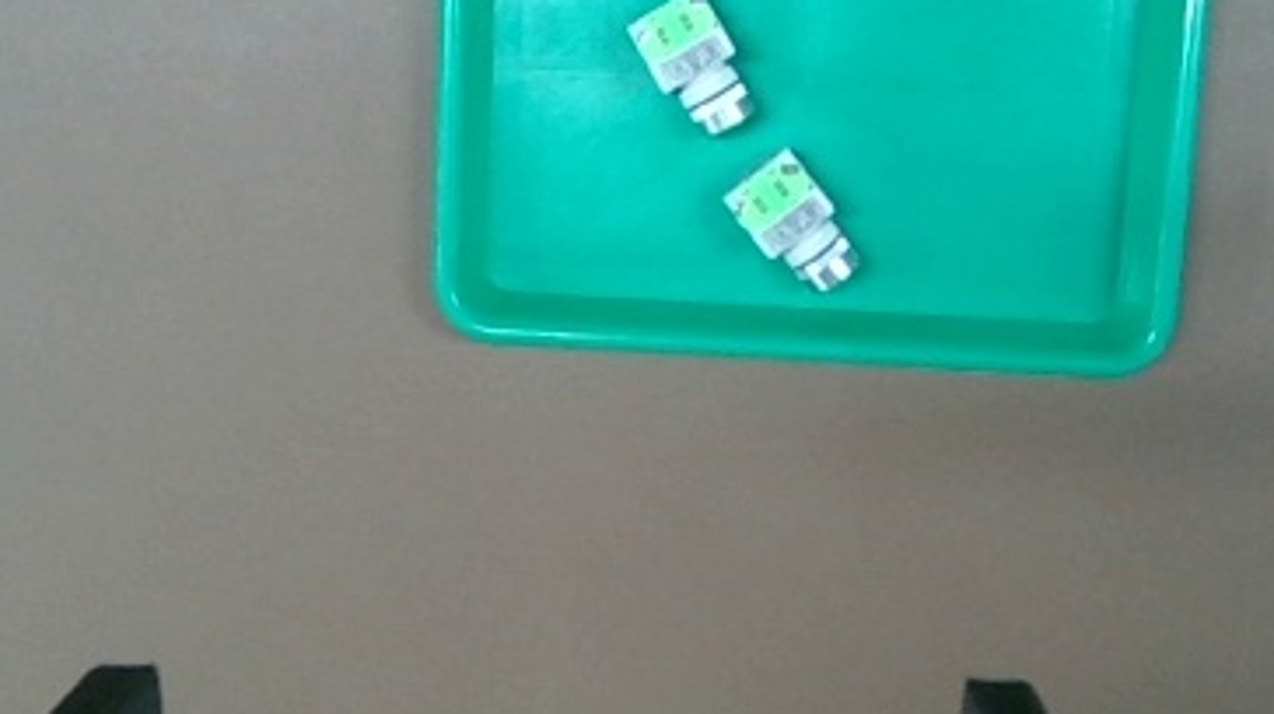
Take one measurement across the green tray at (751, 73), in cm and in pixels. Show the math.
True span ≈ 33.6 cm
Edges: (441, 62), (1196, 91)
Span in the image = √((1196 - 441)² + (91 - 62)²) = 756 px
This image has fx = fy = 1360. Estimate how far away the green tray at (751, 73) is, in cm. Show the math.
Depth = focal length · true span / span in the image = 1360 · 33.6 / 756 = 60.4 cm
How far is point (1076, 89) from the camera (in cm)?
62.1
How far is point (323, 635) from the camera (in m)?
0.682
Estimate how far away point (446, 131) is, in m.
0.616
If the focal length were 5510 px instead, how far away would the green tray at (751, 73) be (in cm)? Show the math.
Depth = focal length · true span / span in the image = 5510 · 33.6 / 756 = 244.9 cm
